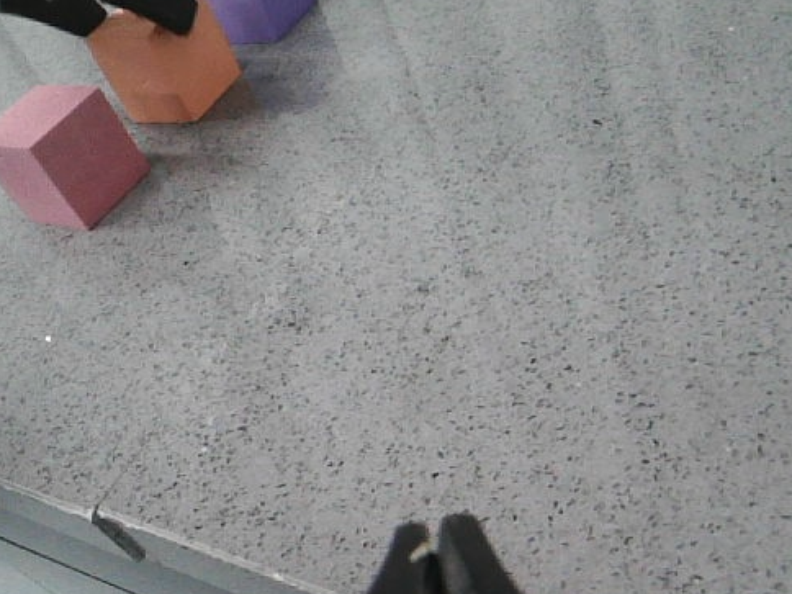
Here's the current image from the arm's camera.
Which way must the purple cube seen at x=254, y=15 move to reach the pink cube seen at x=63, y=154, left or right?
Left.
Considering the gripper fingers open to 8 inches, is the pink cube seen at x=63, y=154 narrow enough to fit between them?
Yes.
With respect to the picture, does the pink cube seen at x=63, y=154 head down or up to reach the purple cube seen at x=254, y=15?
Up.
